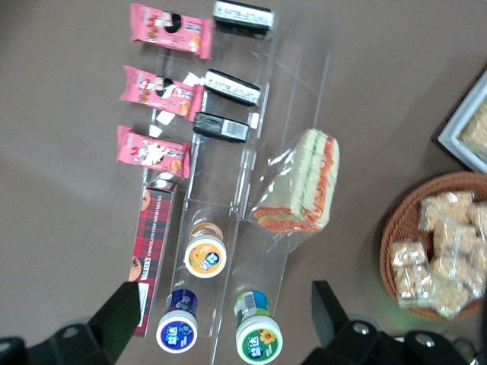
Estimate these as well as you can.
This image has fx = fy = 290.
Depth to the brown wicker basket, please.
Approx. 22.2 in
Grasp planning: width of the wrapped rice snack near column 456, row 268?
Approx. 1.6 in
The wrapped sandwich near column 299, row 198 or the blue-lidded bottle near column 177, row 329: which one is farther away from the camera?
The blue-lidded bottle
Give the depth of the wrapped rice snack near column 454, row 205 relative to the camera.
Approx. 21.3 in
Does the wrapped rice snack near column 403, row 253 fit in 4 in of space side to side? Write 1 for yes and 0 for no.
1
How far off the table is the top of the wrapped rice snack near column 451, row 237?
Approx. 3.0 in
